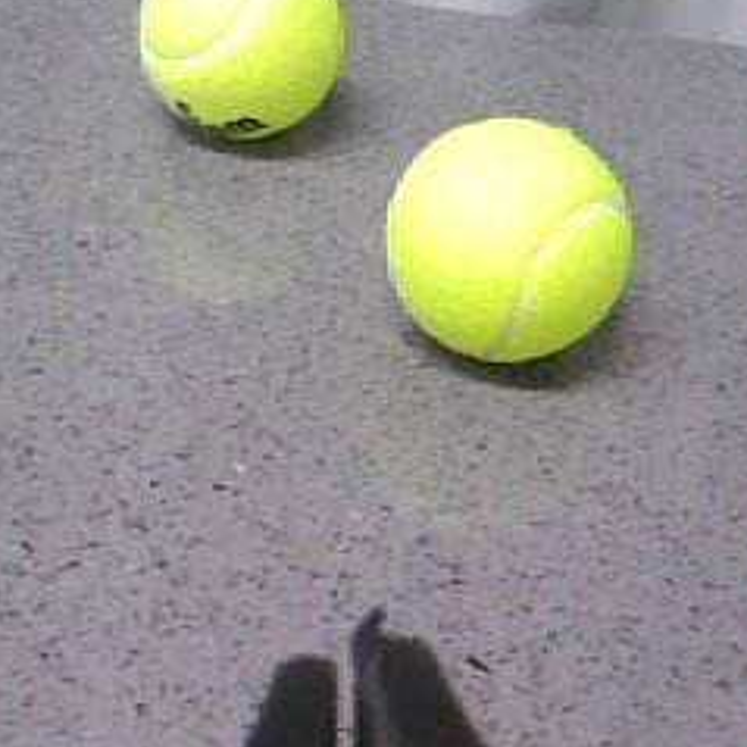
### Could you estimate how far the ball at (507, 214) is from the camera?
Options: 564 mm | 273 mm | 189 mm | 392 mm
392 mm

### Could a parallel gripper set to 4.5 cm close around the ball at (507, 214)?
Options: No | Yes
No

